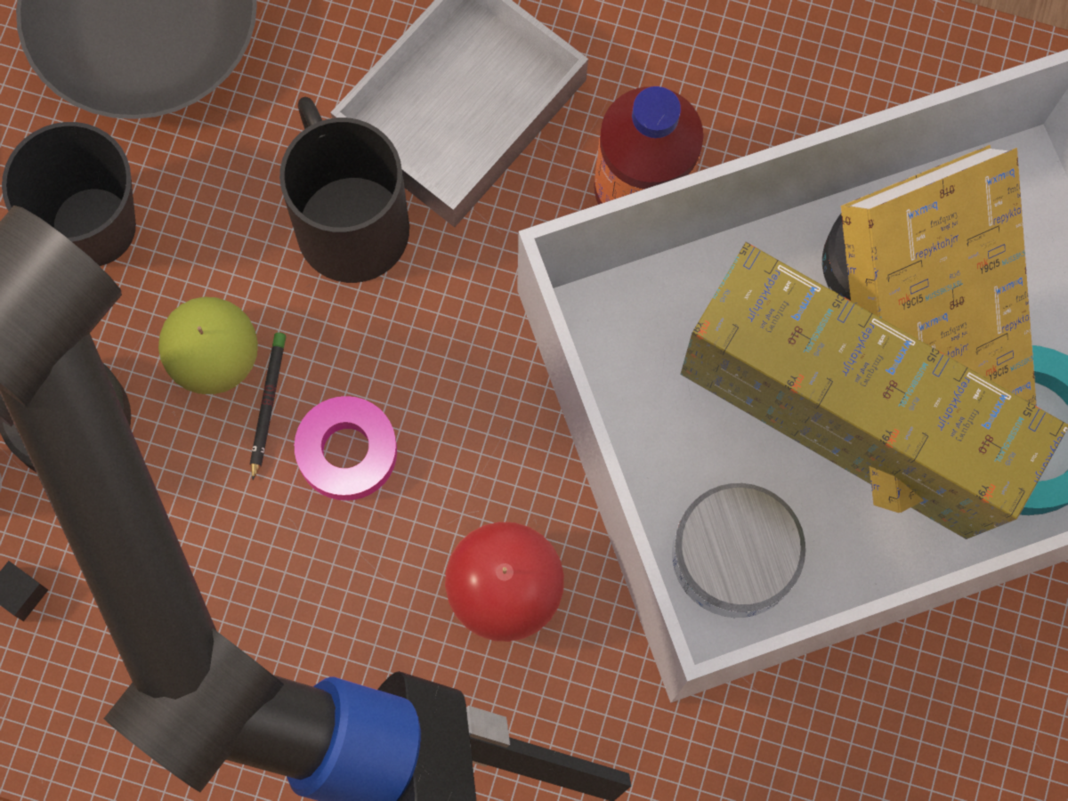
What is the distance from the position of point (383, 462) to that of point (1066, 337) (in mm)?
476

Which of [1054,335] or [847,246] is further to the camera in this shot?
[1054,335]

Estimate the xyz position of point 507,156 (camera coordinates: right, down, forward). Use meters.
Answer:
(-0.018, -0.169, 1.341)

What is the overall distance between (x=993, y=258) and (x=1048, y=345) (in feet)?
0.439

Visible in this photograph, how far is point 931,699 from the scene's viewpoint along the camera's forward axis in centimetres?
127.1

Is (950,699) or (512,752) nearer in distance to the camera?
(512,752)

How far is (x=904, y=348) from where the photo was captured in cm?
113.8

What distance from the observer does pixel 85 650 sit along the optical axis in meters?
1.271

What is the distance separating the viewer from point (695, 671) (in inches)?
45.42

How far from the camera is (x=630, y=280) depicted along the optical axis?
1339mm

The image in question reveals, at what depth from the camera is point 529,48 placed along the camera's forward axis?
1.383 m

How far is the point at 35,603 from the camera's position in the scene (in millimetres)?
1274

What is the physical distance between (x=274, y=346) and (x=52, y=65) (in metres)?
0.257

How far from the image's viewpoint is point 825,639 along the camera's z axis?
3.996ft

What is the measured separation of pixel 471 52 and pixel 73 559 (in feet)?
1.473

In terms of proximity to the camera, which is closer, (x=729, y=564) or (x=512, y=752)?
(x=512, y=752)

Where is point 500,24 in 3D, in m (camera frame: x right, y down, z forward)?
(-0.024, -0.269, 1.387)
